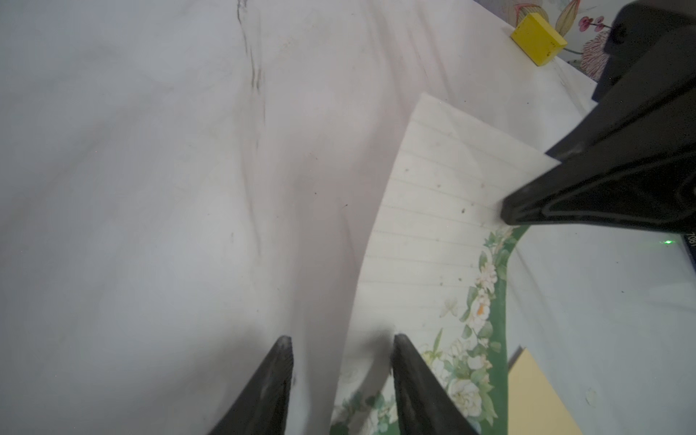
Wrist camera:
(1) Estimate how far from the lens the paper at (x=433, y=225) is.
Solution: The camera is 10.0 cm from the paper at (x=433, y=225).
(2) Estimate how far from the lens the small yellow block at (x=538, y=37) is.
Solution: The camera is 33.1 cm from the small yellow block at (x=538, y=37).
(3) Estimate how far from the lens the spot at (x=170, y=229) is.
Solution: The camera is 11.1 cm from the spot at (x=170, y=229).
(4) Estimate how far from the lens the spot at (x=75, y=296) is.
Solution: The camera is 9.2 cm from the spot at (x=75, y=296).
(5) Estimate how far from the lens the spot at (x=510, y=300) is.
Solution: The camera is 15.7 cm from the spot at (x=510, y=300).
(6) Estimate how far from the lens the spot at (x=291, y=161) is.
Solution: The camera is 14.7 cm from the spot at (x=291, y=161).
